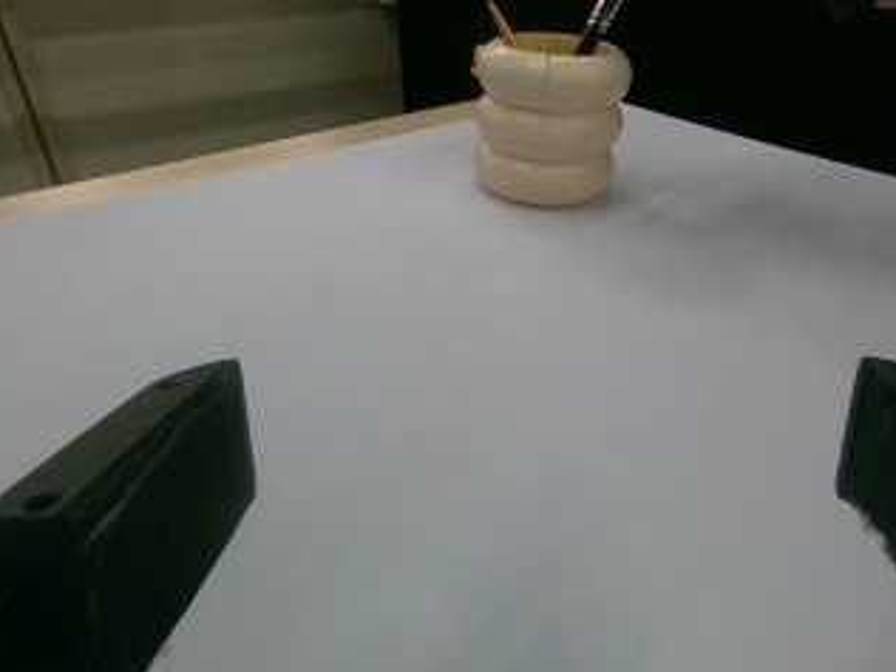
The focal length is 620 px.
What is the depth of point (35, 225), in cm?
36.6
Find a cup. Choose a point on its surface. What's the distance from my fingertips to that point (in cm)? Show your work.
Where the fingertips would meet: at (534, 382), depth ~ 11.4 cm
Cup: at (551, 120), depth ~ 39.2 cm
Ahead = object depth - fingertip depth = 39.2 - 11.4 = 27.8 cm
Right of the fingertips ~ 3.4 cm
Down from the fingertips ~ -14.8 cm
Straight-line distance = sqrt(ahead**2 + right**2 + down**2) = sqrt(27.8**2 + 3.4**2 + (-14.8)**2) = 31.7 cm
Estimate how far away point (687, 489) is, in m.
0.228
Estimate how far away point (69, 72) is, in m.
1.284
